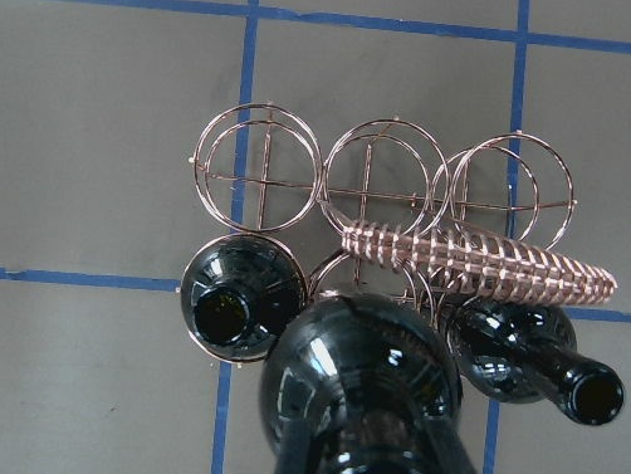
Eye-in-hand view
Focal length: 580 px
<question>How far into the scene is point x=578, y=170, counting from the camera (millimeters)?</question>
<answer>505 millimetres</answer>
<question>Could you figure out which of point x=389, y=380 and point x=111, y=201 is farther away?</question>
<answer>Point x=111, y=201</answer>
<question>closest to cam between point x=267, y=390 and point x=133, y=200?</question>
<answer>Point x=267, y=390</answer>
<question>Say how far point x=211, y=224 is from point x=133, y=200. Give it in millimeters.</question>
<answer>68 millimetres</answer>
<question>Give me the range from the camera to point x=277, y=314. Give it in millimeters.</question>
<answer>320 millimetres</answer>
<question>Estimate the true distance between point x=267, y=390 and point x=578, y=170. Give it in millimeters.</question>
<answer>409 millimetres</answer>
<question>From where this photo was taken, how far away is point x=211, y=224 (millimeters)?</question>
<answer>497 millimetres</answer>
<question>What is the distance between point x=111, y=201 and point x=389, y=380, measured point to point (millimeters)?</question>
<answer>386 millimetres</answer>
